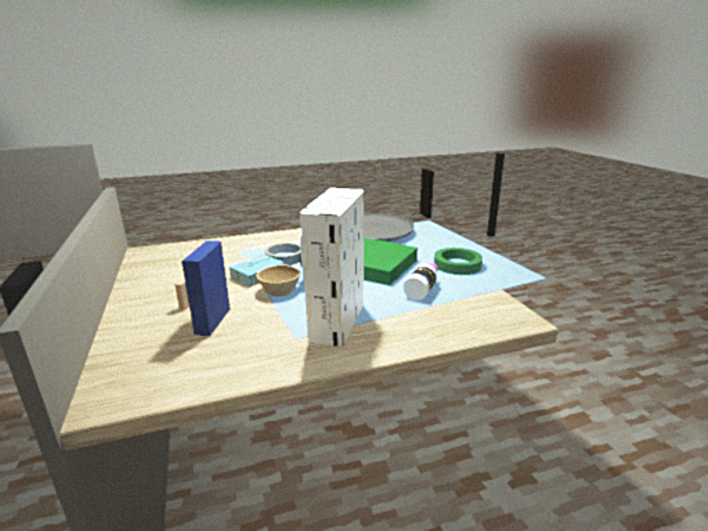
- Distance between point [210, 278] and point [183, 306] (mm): 128
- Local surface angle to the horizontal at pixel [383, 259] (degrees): 0
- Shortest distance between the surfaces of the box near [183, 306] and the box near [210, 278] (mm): 51
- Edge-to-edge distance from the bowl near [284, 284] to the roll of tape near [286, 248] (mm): 83
